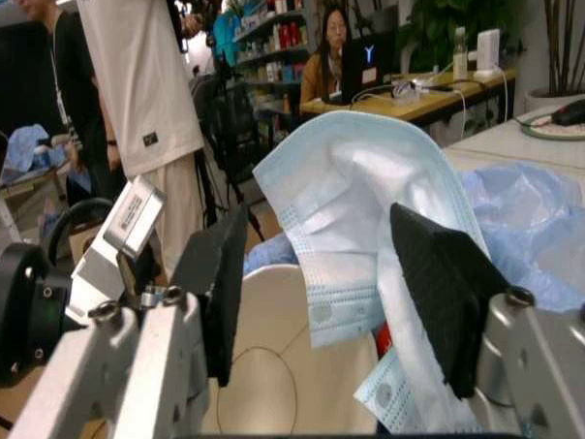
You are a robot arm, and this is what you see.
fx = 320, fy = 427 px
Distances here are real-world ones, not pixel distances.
[request] What's the spatial distance between the spot at 532,23 and the spot at 329,97?
[reply] 1.72 m
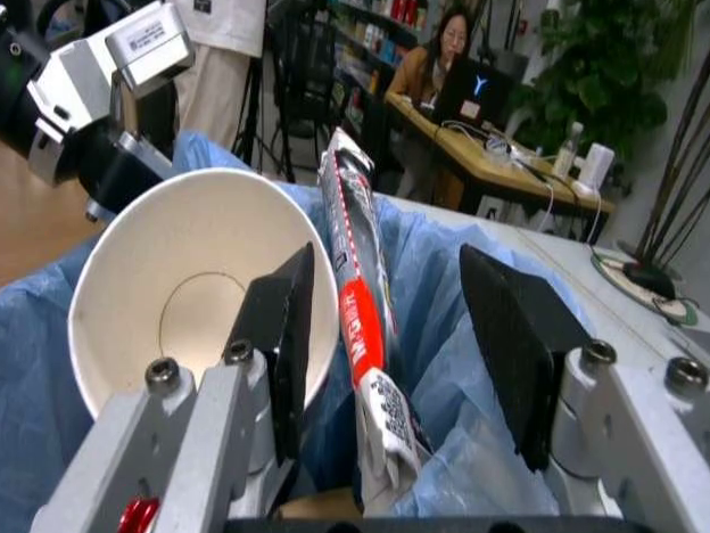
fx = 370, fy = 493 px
[request] What's the spatial distance between the spot at 678,150 and the spot at 241,93?
[reply] 2.44 m
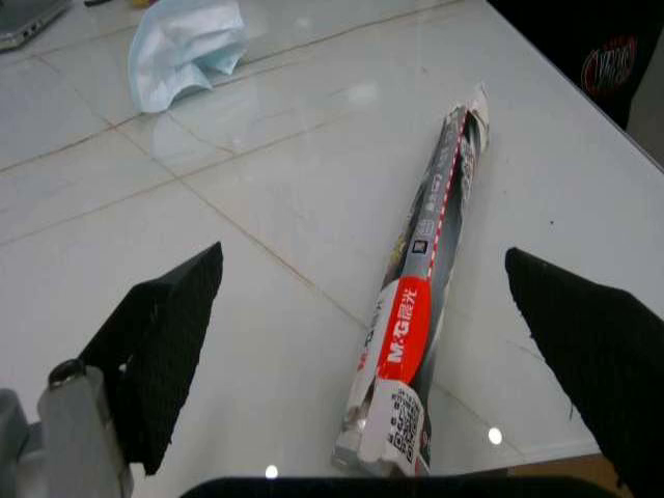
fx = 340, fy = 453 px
[request] What's the spatial distance between the spot at 382,322 and the spot at 557,102?
[reply] 0.24 m
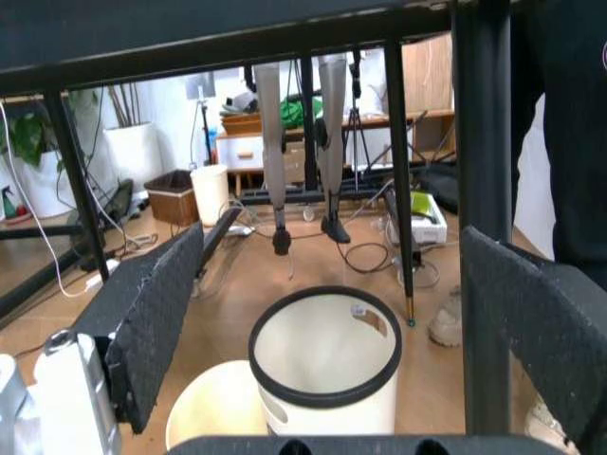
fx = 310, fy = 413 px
[request] What's the spatial distance between the cream bin @ 213,417 and the spot at 336,166?
[reply] 0.86 m
